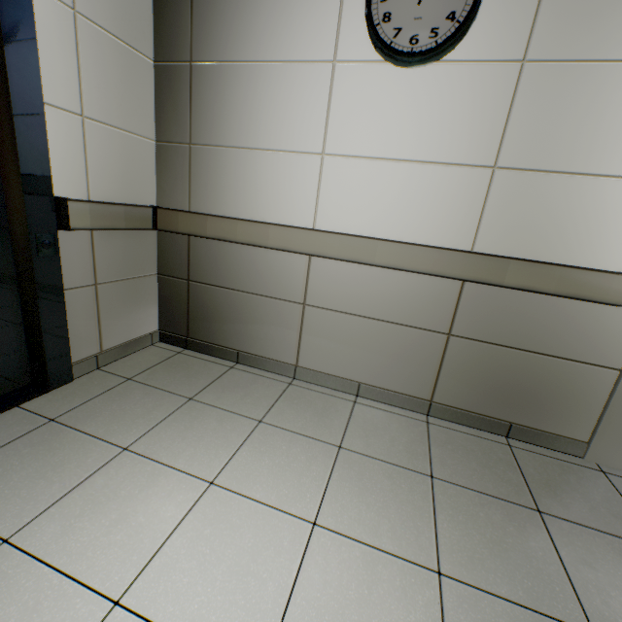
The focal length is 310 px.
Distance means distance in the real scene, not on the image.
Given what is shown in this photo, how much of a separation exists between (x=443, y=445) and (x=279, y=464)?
1.02 metres

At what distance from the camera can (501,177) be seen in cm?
173

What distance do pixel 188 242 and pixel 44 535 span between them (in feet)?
6.18

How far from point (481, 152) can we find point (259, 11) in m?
1.59

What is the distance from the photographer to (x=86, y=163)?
1.88 meters

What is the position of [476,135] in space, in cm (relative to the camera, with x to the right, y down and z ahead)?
(92, -97, 172)

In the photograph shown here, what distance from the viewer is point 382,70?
1.78 metres

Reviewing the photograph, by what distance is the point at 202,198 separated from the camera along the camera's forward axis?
231cm

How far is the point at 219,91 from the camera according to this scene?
2084 millimetres

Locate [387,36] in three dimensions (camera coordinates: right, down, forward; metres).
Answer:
(0.41, -1.48, 1.68)

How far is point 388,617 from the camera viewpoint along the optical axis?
103cm

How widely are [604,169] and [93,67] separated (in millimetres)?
2862

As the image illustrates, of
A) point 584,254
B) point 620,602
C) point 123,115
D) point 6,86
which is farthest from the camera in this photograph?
point 123,115

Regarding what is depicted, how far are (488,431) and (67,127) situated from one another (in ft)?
10.4

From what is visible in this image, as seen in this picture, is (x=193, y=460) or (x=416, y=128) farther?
(x=416, y=128)

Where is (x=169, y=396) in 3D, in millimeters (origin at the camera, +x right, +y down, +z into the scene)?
(-921, 554, 2025)

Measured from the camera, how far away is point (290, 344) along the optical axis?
2.39 m

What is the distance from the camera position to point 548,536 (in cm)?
139

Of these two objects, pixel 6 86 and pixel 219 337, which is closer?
pixel 6 86

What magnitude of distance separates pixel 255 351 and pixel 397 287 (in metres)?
1.21

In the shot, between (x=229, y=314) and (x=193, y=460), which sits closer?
(x=193, y=460)

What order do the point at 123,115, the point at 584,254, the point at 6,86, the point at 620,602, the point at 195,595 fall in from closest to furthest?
the point at 195,595 < the point at 620,602 < the point at 6,86 < the point at 584,254 < the point at 123,115

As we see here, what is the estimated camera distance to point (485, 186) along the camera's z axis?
1764 mm
